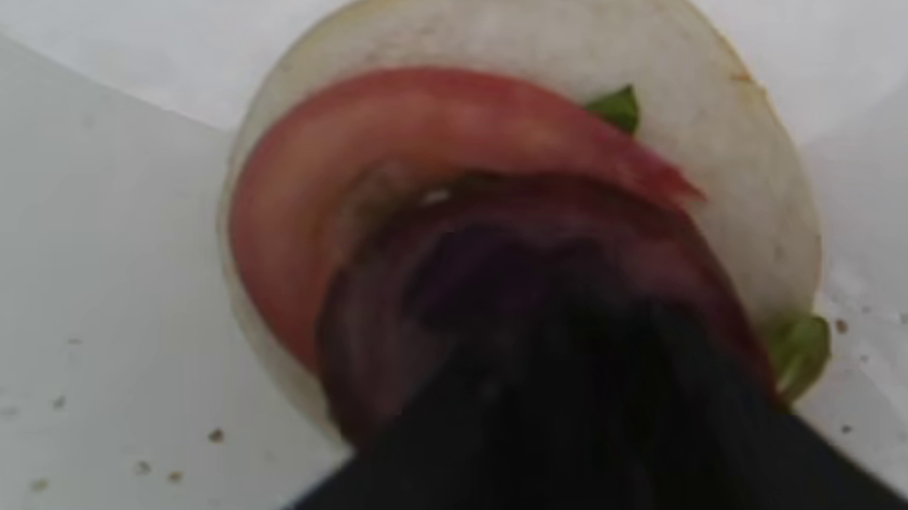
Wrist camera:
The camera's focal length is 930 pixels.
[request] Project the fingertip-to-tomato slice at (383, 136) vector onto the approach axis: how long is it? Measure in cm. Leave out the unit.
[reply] 2.1
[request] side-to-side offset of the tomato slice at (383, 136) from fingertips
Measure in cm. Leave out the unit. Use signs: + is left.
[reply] 2.9
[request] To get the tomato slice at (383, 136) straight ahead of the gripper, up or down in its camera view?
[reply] up
